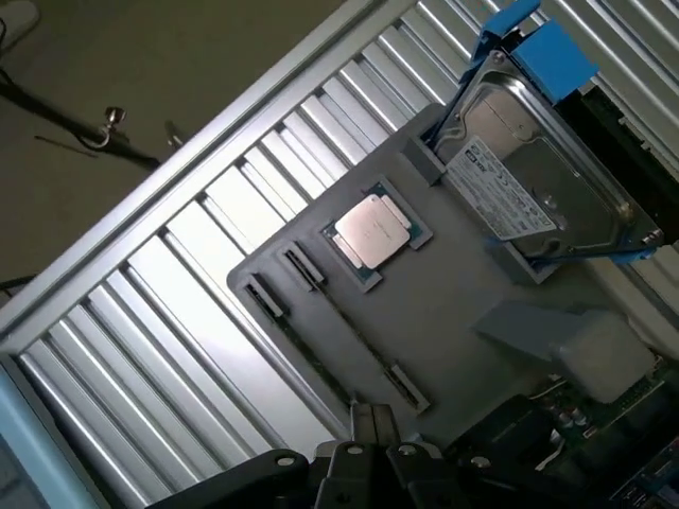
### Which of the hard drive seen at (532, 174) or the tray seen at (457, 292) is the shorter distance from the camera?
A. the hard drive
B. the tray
A.

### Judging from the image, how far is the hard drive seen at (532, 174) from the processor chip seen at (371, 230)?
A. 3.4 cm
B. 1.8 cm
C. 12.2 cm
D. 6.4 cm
C.

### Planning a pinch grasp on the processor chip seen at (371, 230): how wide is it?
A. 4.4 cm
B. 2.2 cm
A.

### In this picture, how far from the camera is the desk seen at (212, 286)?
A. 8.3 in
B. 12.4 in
B.

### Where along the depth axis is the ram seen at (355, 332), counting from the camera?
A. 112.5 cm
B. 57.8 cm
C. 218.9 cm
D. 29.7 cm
D.

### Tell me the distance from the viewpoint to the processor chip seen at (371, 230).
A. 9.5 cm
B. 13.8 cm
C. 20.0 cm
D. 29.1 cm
D.

